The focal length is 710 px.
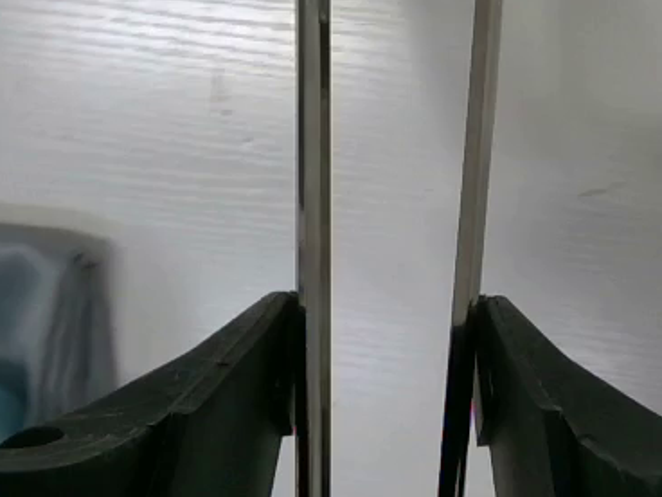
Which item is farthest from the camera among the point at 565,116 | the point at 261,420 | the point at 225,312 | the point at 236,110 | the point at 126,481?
the point at 225,312

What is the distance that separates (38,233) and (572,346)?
186 mm

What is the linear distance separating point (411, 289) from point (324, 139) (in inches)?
2.18

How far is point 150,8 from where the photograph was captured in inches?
8.87

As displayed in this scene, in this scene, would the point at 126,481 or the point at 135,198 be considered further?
the point at 135,198

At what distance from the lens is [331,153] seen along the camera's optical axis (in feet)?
0.732

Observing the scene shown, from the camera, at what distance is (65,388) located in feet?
0.854

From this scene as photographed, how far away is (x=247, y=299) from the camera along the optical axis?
0.246 m

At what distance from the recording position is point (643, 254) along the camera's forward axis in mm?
206

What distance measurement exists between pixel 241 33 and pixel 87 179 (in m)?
0.075

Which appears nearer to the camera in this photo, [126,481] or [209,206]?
[126,481]

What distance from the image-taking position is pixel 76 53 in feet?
0.776

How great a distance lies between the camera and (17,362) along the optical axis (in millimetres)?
274

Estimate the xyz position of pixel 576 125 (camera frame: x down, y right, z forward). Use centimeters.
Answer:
(-3.6, 7.2, 20.0)

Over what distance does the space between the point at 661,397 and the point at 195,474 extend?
177mm

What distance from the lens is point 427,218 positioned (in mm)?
221

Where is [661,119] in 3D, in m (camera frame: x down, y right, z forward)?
(-0.037, 0.095, 0.193)

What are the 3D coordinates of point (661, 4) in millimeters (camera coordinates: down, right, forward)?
(-68, 92, 184)

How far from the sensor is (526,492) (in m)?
0.088

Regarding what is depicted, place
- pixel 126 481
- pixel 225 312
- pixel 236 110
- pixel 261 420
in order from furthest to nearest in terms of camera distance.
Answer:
pixel 225 312, pixel 236 110, pixel 261 420, pixel 126 481

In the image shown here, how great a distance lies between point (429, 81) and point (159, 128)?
0.090 m

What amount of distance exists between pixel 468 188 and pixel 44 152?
145 mm
